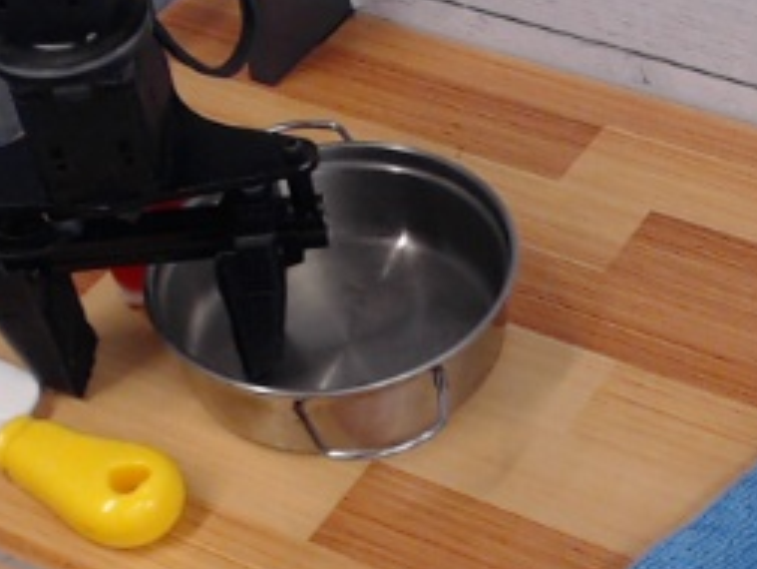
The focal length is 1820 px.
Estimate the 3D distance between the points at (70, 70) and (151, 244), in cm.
6.6
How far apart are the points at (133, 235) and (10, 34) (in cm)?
6.7
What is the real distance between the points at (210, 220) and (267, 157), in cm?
2.6
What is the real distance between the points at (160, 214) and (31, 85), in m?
0.06
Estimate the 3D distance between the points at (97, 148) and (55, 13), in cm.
3.8
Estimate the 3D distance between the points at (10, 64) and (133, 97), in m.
0.03
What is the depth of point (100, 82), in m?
0.43
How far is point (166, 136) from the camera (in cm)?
46.2
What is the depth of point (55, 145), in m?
0.44
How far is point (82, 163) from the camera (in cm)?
44.1
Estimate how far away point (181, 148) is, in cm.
46.2
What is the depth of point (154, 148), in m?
0.45
